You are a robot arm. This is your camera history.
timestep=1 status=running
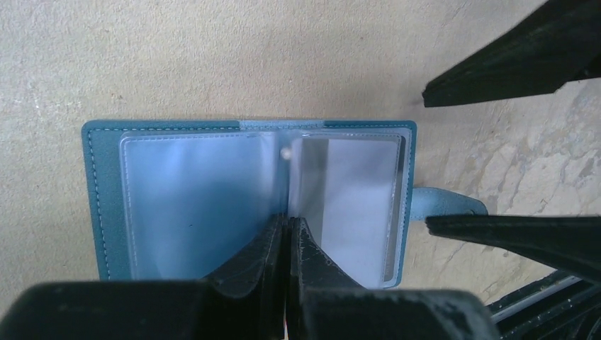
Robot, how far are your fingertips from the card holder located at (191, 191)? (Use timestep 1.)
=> 4.8cm
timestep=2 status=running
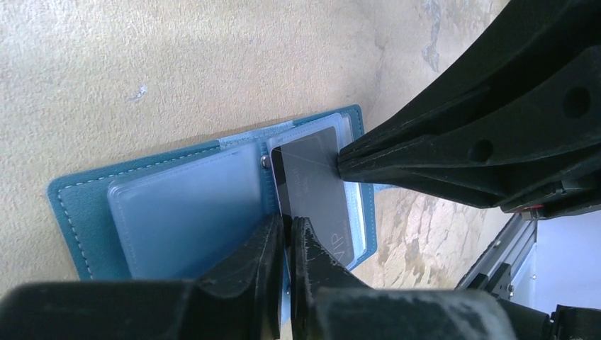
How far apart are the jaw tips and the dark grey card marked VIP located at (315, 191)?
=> 2.5cm
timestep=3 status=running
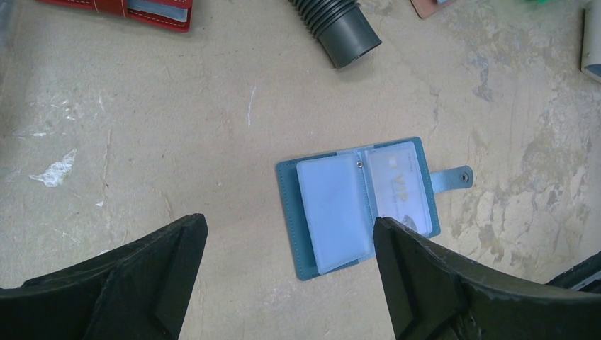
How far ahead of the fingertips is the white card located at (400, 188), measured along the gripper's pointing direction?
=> 10.6cm
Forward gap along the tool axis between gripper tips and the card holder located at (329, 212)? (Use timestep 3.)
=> 7.0cm
